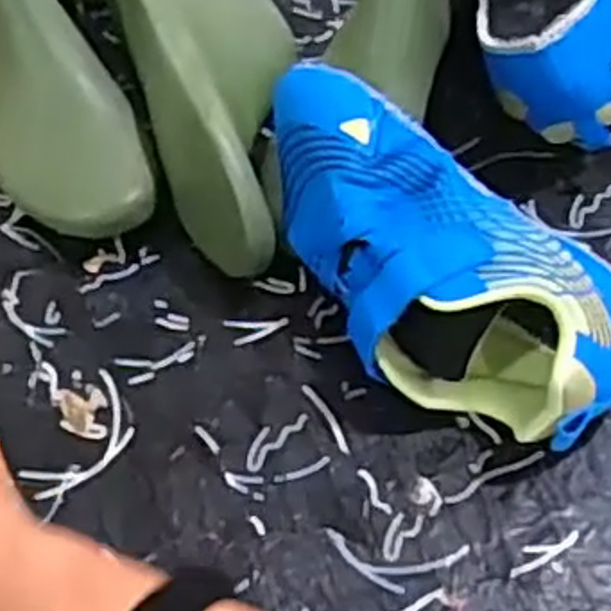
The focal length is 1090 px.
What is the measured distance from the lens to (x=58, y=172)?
1.924 feet

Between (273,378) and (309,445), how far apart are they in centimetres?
4.0

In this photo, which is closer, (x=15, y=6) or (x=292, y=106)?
(x=292, y=106)

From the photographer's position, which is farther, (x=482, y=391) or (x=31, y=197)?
(x=31, y=197)

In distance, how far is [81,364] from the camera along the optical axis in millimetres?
544

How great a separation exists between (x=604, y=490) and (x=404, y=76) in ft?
0.789

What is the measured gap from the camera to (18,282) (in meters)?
0.574

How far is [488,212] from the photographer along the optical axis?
1.592 ft

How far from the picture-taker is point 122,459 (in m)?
0.515

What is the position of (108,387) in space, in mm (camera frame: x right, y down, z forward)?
(-97, 40, 535)

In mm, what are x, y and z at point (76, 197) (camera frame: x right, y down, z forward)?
(-122, -57, 584)

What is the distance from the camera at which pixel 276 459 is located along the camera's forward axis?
1.681 feet

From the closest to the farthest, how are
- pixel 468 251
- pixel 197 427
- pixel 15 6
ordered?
1. pixel 468 251
2. pixel 197 427
3. pixel 15 6

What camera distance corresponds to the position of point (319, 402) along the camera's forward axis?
527mm

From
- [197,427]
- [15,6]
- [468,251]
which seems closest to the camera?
[468,251]

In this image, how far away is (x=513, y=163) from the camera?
0.613 m

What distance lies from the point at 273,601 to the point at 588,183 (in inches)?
11.57

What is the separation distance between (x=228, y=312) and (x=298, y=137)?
0.322 ft

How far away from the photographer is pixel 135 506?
0.500 m

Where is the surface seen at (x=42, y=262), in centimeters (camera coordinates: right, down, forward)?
(-14.0, -2.3, 58.1)

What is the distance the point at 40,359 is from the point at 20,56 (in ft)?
0.552

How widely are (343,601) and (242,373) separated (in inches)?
4.92

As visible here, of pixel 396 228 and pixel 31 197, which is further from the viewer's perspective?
pixel 31 197
